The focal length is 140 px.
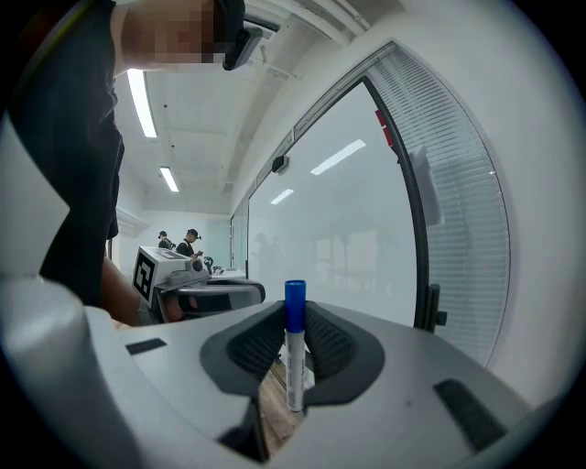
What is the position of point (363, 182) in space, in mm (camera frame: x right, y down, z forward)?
(167, -126, 304)

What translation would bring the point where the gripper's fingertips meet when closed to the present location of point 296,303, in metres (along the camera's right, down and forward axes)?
(0.009, 0.005, 0.002)

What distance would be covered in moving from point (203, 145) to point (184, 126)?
0.59m

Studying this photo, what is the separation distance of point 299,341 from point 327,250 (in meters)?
0.32

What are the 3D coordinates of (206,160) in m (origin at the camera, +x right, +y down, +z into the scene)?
(-2.128, -1.798, 2.793)

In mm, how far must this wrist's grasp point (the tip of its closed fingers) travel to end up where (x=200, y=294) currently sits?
102

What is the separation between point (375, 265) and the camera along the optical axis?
27.5 centimetres

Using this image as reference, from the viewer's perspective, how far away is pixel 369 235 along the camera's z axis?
0.958ft

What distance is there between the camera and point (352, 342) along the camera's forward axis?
5.1 centimetres

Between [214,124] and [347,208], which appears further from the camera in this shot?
[214,124]

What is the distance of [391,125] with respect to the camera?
221 mm

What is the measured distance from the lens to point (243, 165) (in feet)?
9.67

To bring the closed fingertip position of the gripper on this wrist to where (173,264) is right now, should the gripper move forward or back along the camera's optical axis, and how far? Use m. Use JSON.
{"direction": "forward", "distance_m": 0.048}

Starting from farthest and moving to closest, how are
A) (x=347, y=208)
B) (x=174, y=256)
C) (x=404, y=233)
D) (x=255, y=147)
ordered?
1. (x=255, y=147)
2. (x=347, y=208)
3. (x=404, y=233)
4. (x=174, y=256)

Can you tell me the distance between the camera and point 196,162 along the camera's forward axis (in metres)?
2.77

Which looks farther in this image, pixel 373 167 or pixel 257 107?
pixel 257 107

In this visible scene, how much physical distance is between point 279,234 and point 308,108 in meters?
1.15

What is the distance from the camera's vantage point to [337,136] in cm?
36.7

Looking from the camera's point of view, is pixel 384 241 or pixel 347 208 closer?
pixel 384 241

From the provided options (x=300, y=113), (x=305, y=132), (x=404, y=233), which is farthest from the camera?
(x=300, y=113)

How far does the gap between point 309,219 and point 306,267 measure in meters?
0.18

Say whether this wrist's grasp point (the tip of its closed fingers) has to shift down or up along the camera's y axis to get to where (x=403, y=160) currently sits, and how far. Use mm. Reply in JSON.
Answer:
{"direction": "up", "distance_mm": 201}

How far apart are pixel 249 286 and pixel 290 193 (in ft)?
1.67

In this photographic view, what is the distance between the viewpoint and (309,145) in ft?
1.59

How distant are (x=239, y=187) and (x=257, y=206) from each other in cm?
258.3

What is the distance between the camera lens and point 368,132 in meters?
0.28

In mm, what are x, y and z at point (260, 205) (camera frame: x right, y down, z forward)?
(-234, -202, 934)
